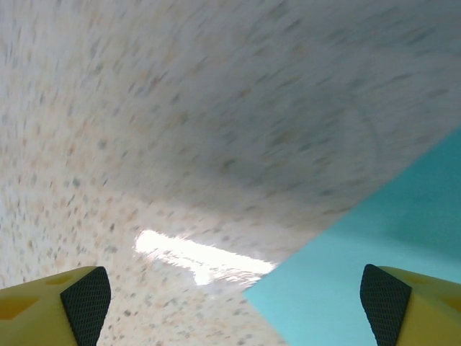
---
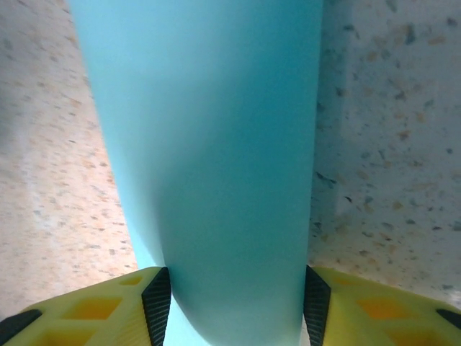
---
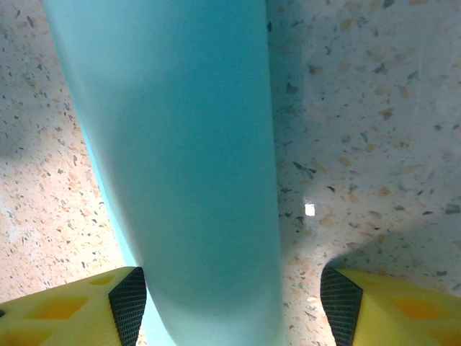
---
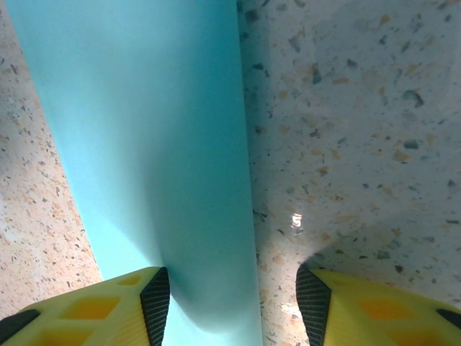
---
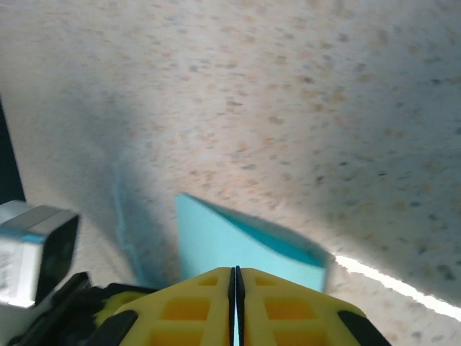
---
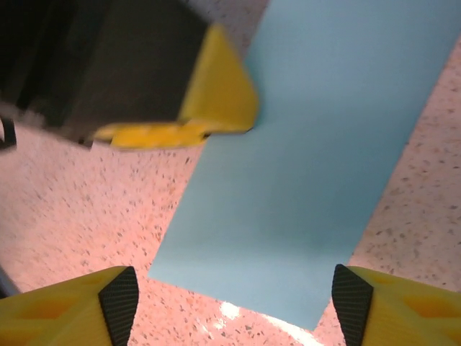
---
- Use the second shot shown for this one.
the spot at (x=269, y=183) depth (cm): 8.2
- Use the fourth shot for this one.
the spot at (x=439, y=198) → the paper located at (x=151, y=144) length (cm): 7.5
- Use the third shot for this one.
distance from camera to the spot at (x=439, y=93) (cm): 6.2
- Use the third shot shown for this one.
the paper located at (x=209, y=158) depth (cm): 7.0
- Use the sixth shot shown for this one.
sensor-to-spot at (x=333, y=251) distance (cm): 15.4
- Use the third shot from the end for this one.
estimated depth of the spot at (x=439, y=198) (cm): 6.7
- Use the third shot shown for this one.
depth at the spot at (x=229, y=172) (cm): 7.3
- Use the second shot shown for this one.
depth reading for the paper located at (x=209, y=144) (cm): 8.0
